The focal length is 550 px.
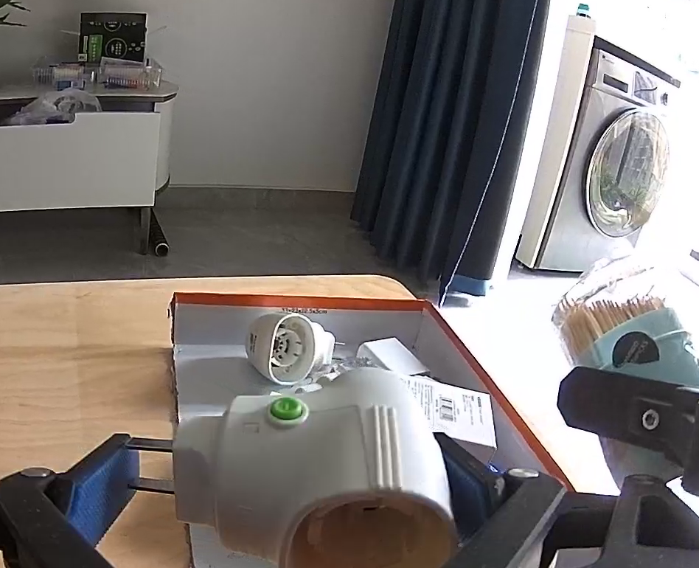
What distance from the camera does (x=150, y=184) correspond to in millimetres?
1242

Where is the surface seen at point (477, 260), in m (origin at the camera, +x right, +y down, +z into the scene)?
(0.354, -0.068, 1.497)

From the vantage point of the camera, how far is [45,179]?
3.667 feet

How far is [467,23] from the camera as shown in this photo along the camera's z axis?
133.9 cm

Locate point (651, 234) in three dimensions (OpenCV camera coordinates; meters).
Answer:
(1.321, -0.230, 2.138)

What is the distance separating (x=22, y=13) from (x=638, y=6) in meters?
2.664

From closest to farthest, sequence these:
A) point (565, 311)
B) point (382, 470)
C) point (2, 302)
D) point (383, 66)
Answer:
point (382, 470) < point (565, 311) < point (2, 302) < point (383, 66)

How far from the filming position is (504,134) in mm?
1268

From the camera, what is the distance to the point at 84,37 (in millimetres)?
1326

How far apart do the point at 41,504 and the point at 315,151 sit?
6.096 feet

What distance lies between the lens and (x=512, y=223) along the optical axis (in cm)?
153.5

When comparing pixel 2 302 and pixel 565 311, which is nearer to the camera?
pixel 565 311

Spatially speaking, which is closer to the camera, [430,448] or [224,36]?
[430,448]

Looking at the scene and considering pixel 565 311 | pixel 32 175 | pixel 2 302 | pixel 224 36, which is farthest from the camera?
pixel 224 36

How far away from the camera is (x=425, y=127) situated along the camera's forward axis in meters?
1.513

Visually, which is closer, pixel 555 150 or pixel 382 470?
pixel 382 470

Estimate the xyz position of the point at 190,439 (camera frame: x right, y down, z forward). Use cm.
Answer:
(-3.6, 3.5, 11.9)

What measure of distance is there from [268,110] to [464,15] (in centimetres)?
71.4

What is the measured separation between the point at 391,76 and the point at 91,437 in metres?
1.547

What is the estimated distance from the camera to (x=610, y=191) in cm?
185.4

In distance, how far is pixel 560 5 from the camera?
129.7 centimetres

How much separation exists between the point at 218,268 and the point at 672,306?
137.1 cm

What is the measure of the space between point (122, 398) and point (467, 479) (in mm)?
331
